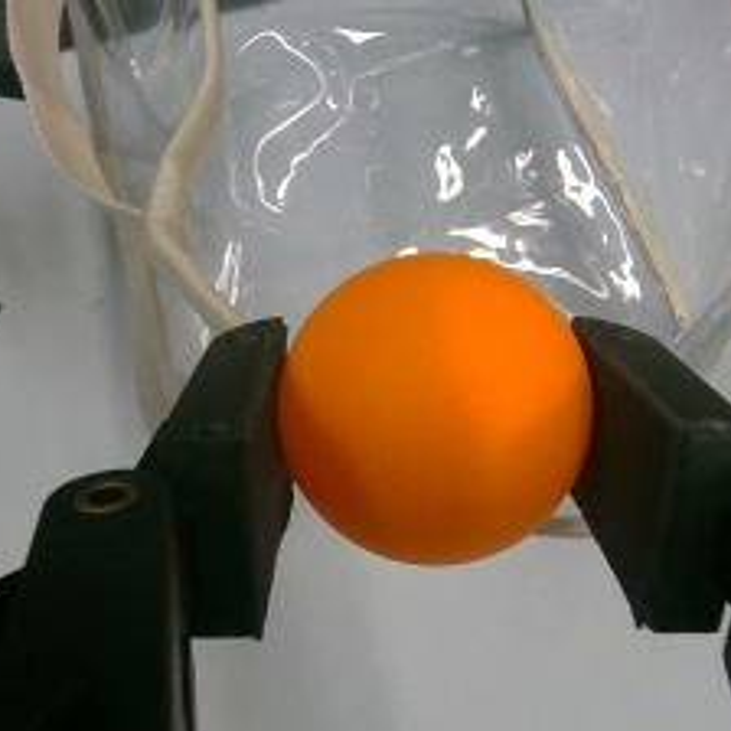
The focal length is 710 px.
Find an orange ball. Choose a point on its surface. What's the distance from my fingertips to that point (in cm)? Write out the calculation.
Where the fingertips would meet: pixel (433, 432), depth ≈ 11.2 cm
Orange ball: pixel (432, 406), depth ≈ 8.7 cm
Ahead = object depth − fingertip depth = 8.7 − 11.2 = -2.5 cm
Right of the fingertips ≈ -0.2 cm
Down from the fingertips ≈ -0.5 cm
Straight-line distance = √(ahead² + right² + down²) = √((-2.5)² + (-0.2)² + (-0.5)²) = 2.6 cm
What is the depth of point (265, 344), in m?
0.101
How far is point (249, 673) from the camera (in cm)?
30.7
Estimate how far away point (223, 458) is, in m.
0.076
